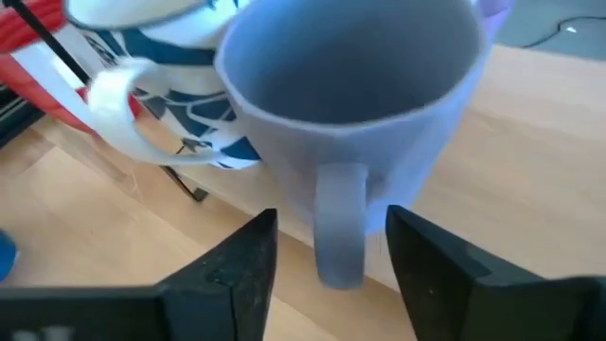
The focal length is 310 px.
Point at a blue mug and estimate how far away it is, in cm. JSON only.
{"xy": [152, 37], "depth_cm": 11.3}
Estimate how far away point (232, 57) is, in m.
0.113
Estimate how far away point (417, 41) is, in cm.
12.0
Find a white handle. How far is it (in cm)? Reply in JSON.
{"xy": [115, 81], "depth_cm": 11.1}
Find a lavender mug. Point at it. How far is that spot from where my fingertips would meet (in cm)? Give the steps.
Where the fingertips would meet: at (333, 223), depth ≈ 10.9 cm
Lavender mug: at (350, 74), depth ≈ 14.9 cm
Ahead = object depth − fingertip depth = 14.9 − 10.9 = 4.0 cm
Right of the fingertips ≈ 1.3 cm
Down from the fingertips ≈ -6.5 cm
Total distance = √(ahead² + right² + down²) = √(4.0² + 1.3² + (-6.5)²) = 7.7 cm
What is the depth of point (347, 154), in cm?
8.9
